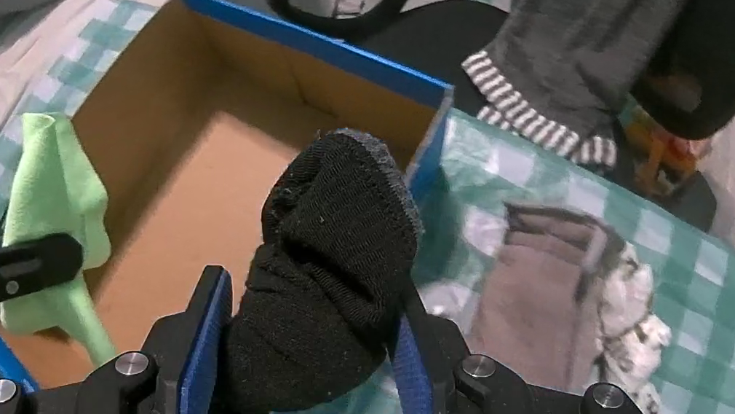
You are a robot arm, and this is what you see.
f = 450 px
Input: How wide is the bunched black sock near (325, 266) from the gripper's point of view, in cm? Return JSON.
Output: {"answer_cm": 3.8}
